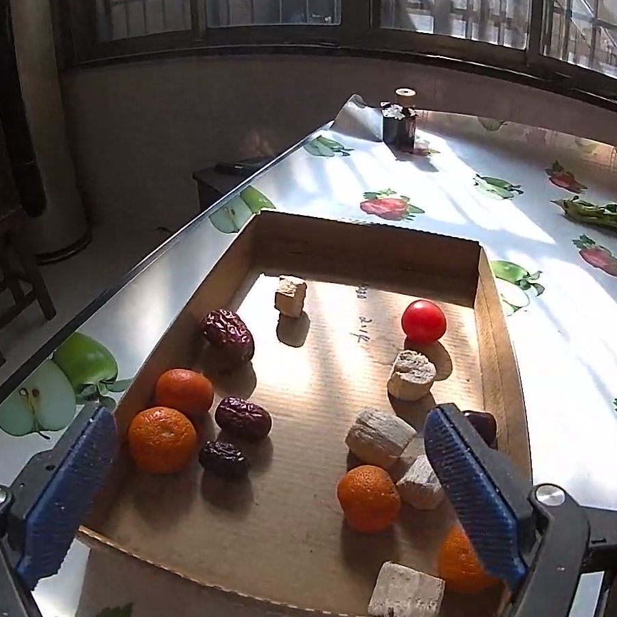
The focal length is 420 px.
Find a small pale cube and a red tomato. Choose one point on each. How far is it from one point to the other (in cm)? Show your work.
Small pale cube: at (409, 594), depth: about 12.7 cm
Red tomato: at (424, 321), depth: about 27.0 cm
Gap across the image: about 10.9 cm
Depth gap = 27.0 - 12.7 = 14.3 cm
Straight-line distance = sqrt(gap across the image^2 + depth gap^2) = sqrt(10.9^2 + 14.3^2) = 18.0 cm
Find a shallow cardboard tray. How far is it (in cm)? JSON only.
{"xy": [267, 538], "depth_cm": 17.8}
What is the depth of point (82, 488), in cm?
8.3
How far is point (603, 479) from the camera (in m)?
0.178
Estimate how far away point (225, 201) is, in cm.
41.3
